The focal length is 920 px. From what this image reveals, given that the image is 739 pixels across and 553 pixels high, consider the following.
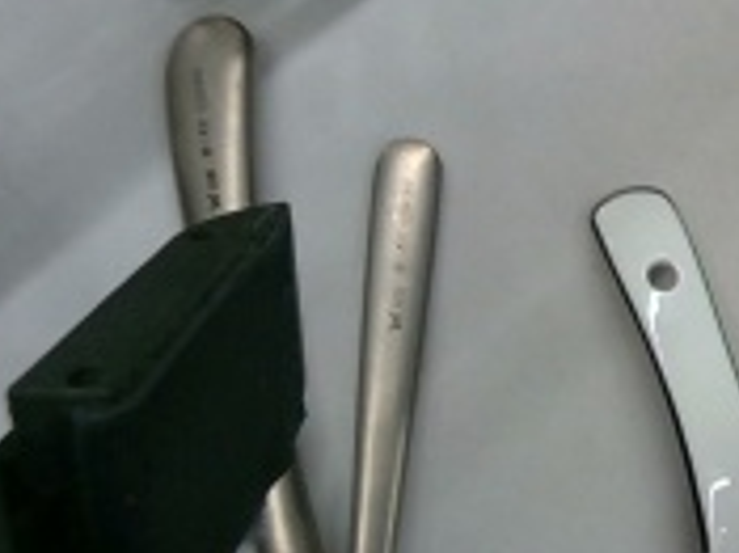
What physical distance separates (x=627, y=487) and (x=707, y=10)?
0.333ft

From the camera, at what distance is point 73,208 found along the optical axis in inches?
7.33

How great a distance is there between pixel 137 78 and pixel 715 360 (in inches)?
4.99

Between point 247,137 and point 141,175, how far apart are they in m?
0.022

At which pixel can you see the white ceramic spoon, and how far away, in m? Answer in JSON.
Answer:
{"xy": [732, 496], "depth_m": 0.169}

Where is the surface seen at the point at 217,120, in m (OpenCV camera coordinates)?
(-0.028, -0.030, 0.180)

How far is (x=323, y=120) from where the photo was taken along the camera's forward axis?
18.6 centimetres

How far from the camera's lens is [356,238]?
0.182 m

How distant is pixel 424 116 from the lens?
18.5cm

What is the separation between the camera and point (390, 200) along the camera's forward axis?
18.0 cm

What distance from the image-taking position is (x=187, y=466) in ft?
0.256

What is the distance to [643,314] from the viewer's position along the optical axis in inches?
6.89

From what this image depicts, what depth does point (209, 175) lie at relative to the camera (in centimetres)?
17.9

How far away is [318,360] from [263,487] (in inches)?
3.45

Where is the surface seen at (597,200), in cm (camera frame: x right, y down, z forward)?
(4.6, -1.5, 18.0)
